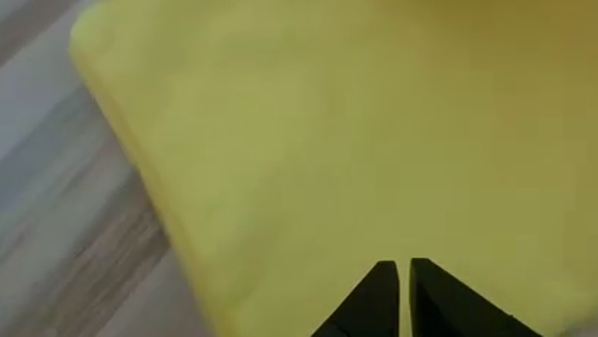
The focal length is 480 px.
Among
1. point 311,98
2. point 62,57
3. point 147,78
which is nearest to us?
point 311,98

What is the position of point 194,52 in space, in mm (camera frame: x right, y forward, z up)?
(-42, 202, 47)

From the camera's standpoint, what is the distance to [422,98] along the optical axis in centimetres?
17.1

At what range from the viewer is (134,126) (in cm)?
18.9

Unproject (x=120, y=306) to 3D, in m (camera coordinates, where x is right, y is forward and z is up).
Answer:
(-0.055, 0.152, -0.043)

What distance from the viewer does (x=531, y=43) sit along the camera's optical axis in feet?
0.57

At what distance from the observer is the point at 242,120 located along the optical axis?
18.0 cm

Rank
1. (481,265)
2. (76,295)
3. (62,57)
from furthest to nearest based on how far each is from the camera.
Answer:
1. (62,57)
2. (76,295)
3. (481,265)

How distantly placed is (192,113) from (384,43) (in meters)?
0.08

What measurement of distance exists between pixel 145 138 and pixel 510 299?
138 mm

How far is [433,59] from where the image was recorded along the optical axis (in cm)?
17.9

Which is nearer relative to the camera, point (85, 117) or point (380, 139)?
point (380, 139)

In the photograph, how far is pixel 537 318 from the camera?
0.401 ft

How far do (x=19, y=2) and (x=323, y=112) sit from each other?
17.6 centimetres

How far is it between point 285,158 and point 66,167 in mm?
84

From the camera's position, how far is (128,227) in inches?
6.61

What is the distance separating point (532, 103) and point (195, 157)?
0.12 meters

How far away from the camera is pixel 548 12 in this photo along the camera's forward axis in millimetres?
179

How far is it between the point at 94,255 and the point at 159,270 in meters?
0.03

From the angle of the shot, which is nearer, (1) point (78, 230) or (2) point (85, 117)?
(1) point (78, 230)

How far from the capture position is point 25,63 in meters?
0.23

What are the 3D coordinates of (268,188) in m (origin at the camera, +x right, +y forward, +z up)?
(-0.010, 0.163, -0.007)

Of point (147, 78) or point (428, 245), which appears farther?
point (147, 78)
